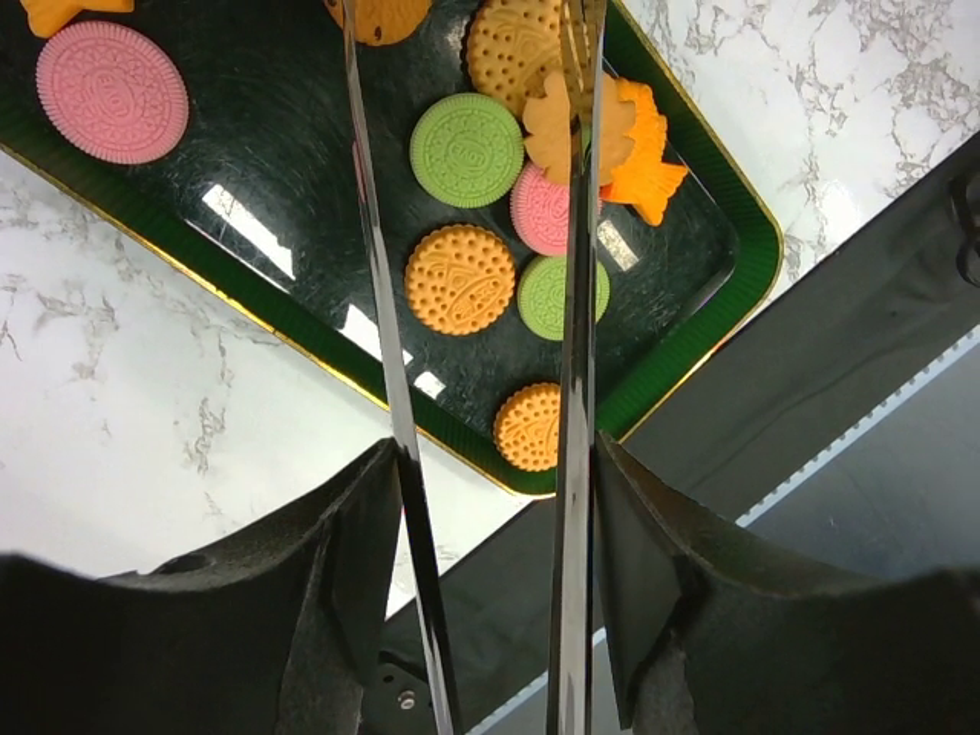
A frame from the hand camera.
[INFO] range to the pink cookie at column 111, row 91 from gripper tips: 0.180 metres
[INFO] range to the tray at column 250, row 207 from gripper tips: 0.154 metres
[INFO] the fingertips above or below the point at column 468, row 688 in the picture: above
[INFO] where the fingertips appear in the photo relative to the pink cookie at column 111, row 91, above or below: below
